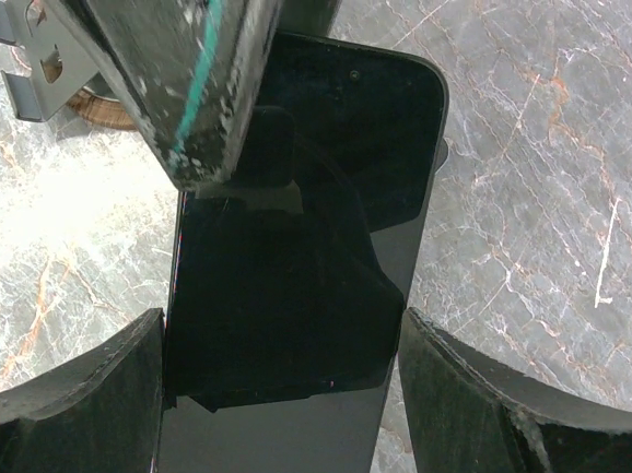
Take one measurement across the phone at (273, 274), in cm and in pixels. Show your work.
Actual size ≈ 7.0 cm
Endpoints: (174, 255), (405, 301)
Size in the image = √((405 - 174)² + (301 - 255)²) = 236 px
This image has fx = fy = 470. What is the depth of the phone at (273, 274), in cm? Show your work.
Distance = focal length × actual size / size in the image = 470 × 7.0 / 236 = 13.9 cm
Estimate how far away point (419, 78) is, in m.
0.128
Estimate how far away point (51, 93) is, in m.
0.229
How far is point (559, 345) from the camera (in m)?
0.273
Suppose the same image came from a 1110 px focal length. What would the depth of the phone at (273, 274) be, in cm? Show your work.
Distance = focal length × actual size / size in the image = 1110 × 7.0 / 236 = 32.9 cm
